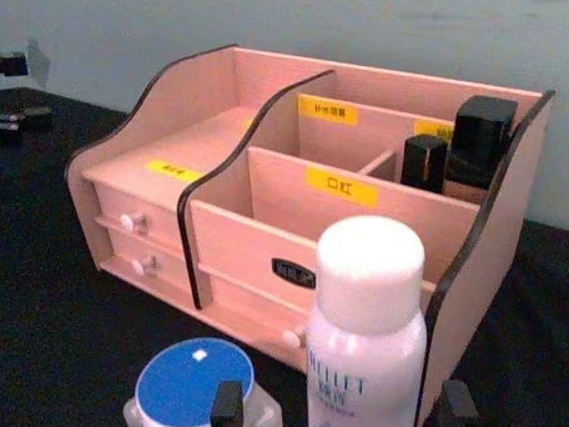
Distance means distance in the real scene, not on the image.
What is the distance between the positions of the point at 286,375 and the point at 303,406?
0.084ft

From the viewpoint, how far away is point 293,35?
519 mm

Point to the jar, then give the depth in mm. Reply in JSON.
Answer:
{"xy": [195, 391], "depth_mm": 222}

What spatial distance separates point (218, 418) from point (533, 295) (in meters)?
0.28

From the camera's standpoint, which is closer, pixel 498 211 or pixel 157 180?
pixel 498 211

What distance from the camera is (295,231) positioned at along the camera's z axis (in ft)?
1.12

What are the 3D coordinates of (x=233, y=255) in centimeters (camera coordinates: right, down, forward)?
(-3.0, 2.5, 29.8)

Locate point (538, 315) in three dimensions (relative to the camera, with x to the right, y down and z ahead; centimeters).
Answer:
(17.6, 7.0, 32.5)

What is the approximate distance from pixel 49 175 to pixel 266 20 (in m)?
0.29

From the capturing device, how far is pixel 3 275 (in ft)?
1.31

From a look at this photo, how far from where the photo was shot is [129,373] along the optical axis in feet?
1.00

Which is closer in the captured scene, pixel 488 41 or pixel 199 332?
pixel 199 332

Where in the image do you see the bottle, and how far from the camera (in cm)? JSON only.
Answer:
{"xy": [362, 366], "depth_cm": 15.8}

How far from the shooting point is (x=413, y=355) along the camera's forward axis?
0.16m

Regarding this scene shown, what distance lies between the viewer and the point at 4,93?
845mm

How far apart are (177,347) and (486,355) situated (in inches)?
7.47

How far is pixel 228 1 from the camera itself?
0.55 m

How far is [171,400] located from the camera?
0.716 feet
